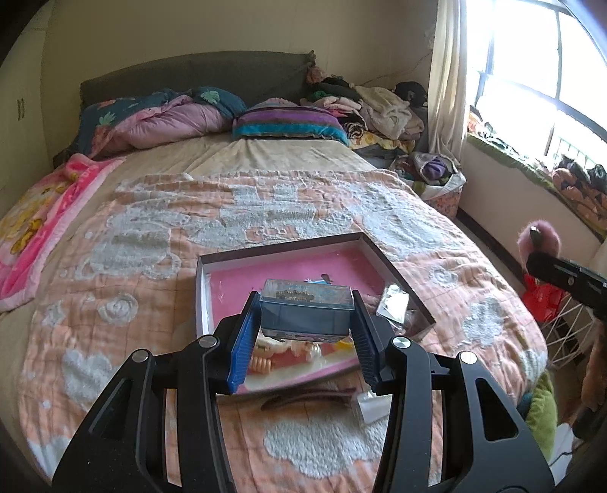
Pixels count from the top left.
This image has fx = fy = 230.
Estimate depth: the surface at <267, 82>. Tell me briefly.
The surface at <267, 82> sits about 160.9 centimeters away.
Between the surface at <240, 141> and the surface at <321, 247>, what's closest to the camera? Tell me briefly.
The surface at <321, 247>, by the look of it.
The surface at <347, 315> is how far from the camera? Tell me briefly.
10.6 centimeters, roughly.
